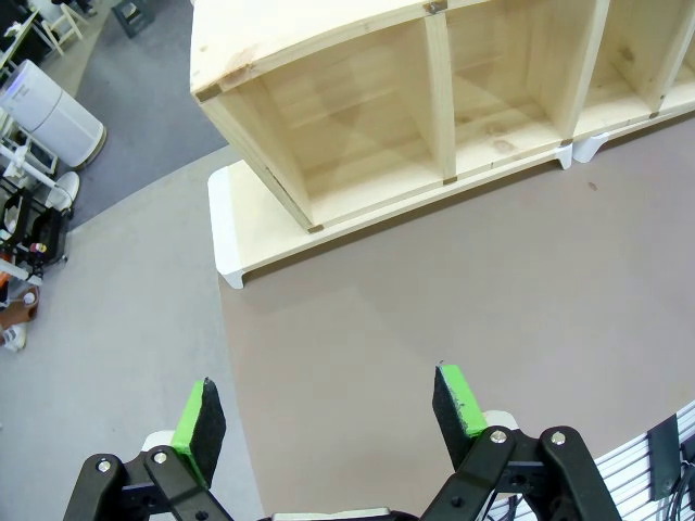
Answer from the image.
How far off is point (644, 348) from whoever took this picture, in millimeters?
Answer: 412 mm
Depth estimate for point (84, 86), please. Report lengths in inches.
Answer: 99.4 in
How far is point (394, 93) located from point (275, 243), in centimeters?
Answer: 29.3 cm
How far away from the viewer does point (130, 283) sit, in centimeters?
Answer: 160.7 cm
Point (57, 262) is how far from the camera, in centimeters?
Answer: 183.7 cm
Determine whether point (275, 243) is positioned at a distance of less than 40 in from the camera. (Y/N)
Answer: Y
